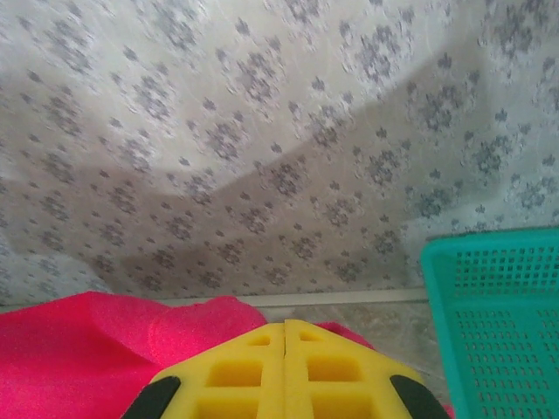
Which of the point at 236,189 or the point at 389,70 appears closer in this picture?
the point at 389,70

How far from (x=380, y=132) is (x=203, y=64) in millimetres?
193

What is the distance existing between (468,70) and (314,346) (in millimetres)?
327

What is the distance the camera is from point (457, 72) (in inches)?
12.28

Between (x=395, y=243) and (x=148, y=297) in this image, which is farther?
(x=148, y=297)

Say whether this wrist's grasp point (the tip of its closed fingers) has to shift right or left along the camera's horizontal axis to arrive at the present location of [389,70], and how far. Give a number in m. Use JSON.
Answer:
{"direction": "right", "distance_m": 0.101}

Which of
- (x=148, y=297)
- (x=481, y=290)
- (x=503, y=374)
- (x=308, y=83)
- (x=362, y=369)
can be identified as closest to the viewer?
(x=362, y=369)

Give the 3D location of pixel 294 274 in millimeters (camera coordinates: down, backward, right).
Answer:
(104, -547, 23)

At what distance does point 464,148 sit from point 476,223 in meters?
0.123

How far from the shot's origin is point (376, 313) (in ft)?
1.663

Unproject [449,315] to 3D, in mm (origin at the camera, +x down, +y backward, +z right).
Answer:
(147, -472, 235)

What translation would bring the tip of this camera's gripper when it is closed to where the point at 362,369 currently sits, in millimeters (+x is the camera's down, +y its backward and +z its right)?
(-4, 27, 15)

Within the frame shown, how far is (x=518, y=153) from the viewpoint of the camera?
0.362 m

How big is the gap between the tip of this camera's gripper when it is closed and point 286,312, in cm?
46.9

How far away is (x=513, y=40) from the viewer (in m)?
0.289

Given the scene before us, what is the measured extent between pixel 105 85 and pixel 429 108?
0.333 metres

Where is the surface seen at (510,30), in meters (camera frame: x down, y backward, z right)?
(-0.151, -0.285, 0.194)

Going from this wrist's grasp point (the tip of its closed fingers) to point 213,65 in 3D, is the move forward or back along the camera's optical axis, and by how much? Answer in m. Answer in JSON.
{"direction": "forward", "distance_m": 0.235}

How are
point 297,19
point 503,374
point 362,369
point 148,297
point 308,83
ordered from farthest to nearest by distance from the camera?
point 148,297, point 503,374, point 308,83, point 297,19, point 362,369

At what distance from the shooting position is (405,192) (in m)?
0.413

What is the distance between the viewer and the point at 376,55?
1.012ft

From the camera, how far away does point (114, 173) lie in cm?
43.6

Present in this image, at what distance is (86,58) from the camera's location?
13.23 inches

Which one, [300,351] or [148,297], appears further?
[148,297]

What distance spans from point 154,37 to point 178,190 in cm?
18.9

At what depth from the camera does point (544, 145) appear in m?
0.353

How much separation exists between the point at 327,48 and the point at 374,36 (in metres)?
0.042
